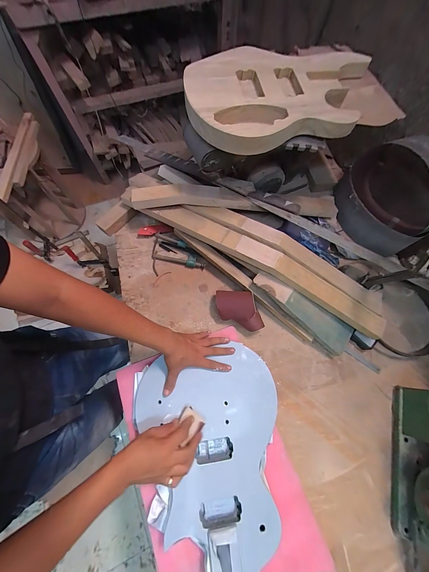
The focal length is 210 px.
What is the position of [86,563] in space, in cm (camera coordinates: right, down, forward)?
(-55.5, 120.2, 92.1)

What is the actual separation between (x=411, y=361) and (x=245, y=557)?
61.0 centimetres

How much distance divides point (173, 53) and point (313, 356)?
1.823 m

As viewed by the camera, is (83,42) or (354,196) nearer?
(354,196)

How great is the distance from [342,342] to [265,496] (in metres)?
0.394

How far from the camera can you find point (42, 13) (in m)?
0.839

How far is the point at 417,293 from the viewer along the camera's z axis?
65.1 centimetres

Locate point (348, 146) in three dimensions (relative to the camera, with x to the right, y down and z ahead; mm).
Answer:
(520, -540, 824)

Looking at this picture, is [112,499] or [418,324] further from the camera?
[418,324]

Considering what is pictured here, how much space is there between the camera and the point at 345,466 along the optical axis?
19.68 inches

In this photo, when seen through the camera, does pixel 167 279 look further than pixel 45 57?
No

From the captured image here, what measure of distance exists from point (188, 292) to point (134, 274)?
17.7 centimetres

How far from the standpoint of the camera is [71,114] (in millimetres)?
1197

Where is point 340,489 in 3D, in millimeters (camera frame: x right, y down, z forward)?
(287, 464, 484)

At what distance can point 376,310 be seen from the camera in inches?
22.43

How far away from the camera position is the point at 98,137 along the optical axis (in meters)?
1.326

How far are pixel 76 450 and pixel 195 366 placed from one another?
0.332 metres

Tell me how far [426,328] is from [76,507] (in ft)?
2.926

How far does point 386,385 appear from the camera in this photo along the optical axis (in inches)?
22.21

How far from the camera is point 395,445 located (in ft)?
1.675

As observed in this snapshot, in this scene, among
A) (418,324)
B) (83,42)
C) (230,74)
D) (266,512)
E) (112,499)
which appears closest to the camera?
(112,499)

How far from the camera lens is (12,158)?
1053mm

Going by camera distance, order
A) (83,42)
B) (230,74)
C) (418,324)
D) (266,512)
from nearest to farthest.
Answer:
1. (266,512)
2. (230,74)
3. (418,324)
4. (83,42)
